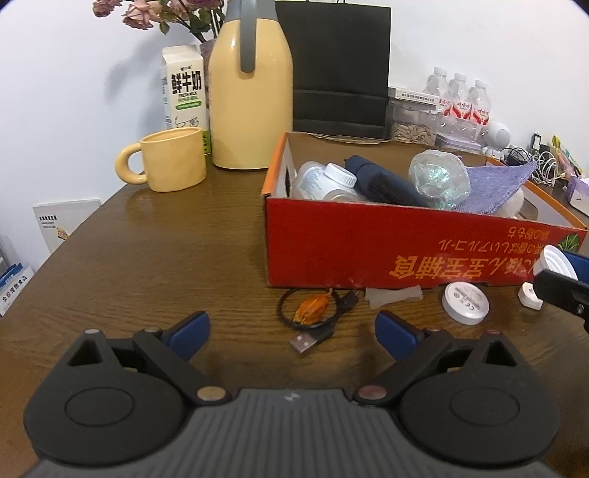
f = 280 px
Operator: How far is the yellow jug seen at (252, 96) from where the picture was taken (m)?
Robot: Depth: 0.358 m.
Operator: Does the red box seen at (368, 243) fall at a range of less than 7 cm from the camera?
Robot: No
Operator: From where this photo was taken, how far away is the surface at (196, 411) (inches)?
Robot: The surface at (196, 411) sits about 2.0 in away.
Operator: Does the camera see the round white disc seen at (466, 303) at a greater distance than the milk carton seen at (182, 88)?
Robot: No
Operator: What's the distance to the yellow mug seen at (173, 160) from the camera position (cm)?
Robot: About 33.9 cm.
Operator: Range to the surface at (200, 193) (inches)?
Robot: I'd say 13.9 in.
